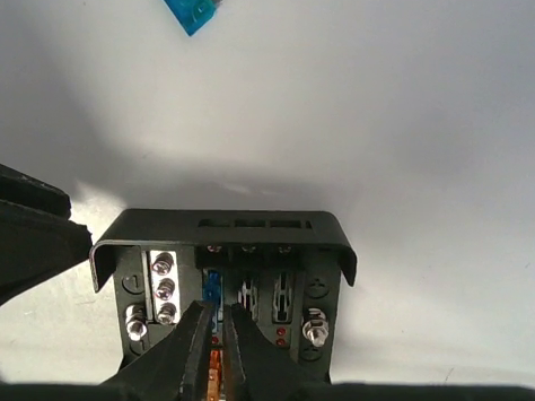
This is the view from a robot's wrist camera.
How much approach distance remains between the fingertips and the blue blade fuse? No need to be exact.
0.07 metres
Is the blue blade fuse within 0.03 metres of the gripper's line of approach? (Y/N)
N
